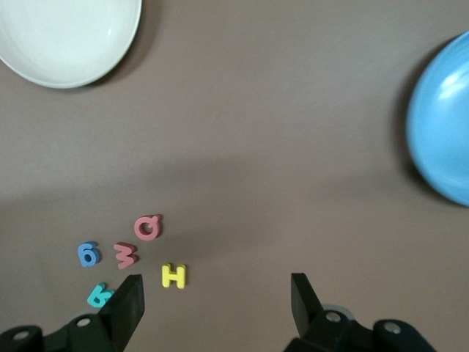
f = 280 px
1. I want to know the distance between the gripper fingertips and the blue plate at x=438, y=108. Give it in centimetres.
30.6
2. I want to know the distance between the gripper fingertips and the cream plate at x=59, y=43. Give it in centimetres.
34.8
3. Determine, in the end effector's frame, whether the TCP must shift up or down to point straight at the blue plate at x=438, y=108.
up
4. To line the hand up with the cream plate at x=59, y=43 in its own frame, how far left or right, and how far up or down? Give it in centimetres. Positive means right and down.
(-20.1, -20.0)
